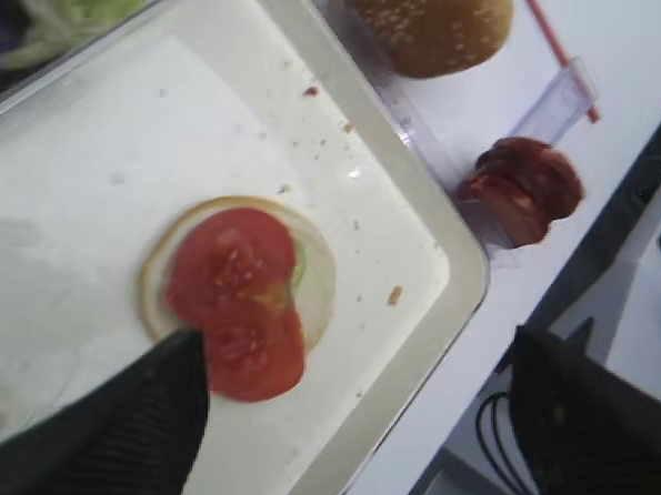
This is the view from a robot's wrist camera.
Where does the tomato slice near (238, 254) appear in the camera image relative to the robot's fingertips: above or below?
Above
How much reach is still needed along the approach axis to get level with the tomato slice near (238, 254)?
118 mm
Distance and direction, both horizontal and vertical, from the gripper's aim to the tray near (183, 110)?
Left: 80 mm; up: 34 mm
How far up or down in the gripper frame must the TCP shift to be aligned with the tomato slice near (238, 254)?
Down: 23 mm
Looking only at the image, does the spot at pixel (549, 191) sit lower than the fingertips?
No
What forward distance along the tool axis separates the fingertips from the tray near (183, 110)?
157 mm
